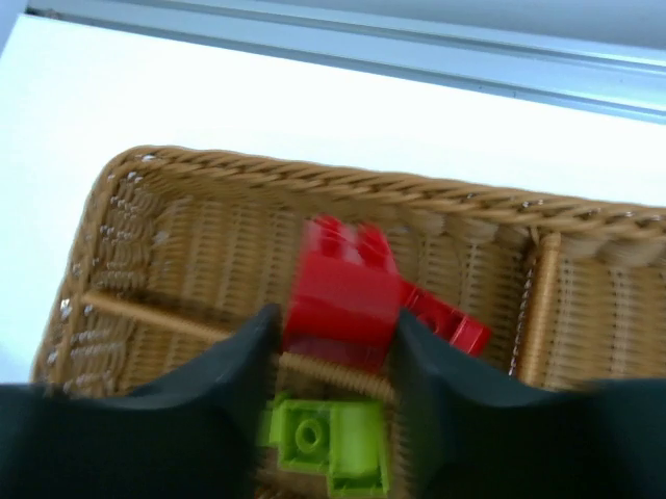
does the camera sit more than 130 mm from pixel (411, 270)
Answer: yep
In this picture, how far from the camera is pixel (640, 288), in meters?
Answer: 0.215 m
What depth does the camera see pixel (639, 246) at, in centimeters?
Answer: 18.7 cm
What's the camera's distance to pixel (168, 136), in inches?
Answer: 13.0 in
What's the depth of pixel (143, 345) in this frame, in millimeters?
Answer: 294 mm
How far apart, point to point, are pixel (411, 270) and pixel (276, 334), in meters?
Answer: 0.130 m
